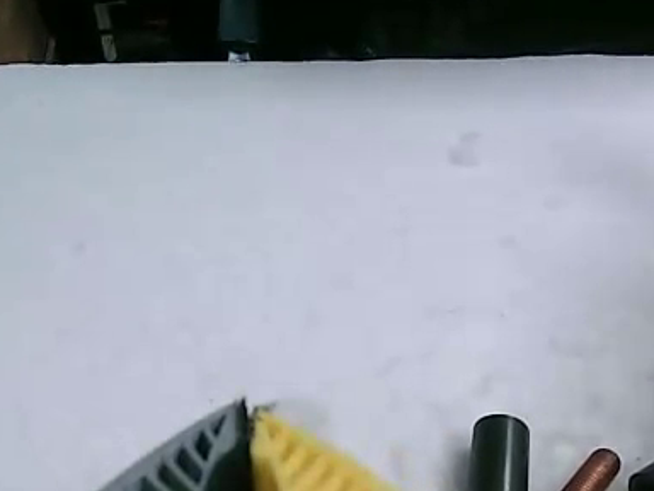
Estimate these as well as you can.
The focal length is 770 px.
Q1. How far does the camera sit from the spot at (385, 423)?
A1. ~25.3 cm

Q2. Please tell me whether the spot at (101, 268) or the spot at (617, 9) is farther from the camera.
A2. the spot at (617, 9)

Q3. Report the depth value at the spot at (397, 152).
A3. ~37.8 cm

